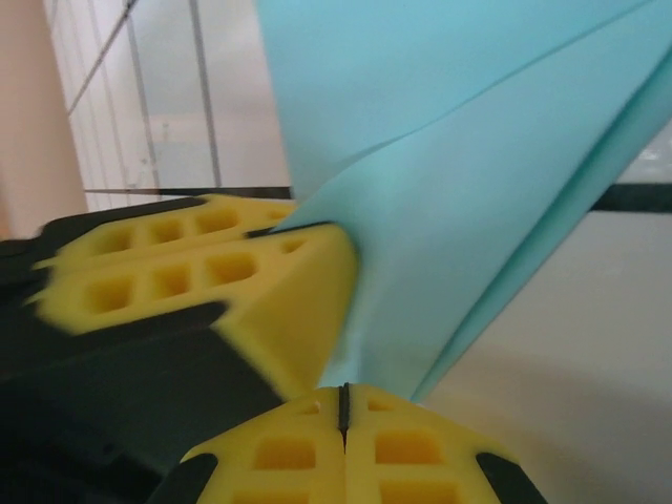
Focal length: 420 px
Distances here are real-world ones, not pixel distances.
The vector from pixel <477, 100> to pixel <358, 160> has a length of 3.4 centimetres.
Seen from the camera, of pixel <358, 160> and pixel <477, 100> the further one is pixel <358, 160>.
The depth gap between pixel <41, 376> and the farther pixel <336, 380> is 5.9 centimetres.
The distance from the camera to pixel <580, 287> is 6.3 centimetres.
